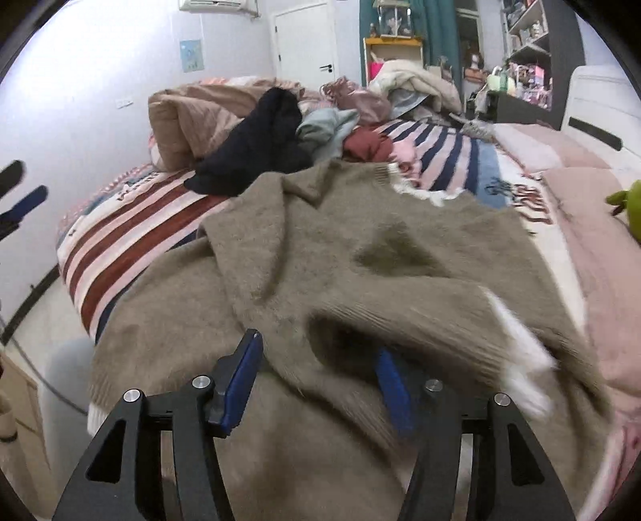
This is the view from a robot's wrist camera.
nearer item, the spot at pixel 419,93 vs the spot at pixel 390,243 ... the spot at pixel 390,243
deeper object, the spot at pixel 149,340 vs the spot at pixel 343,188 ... the spot at pixel 343,188
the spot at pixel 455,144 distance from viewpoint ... 692 mm
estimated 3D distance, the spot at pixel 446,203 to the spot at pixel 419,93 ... 1549 mm
